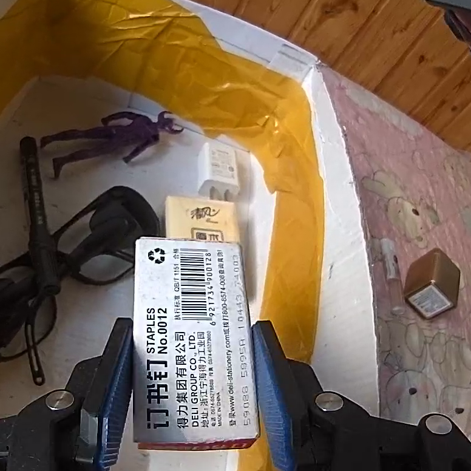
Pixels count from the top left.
Q: Before I do anything, I need to know how wide the box at (x=195, y=399) is.
A: 3.6cm
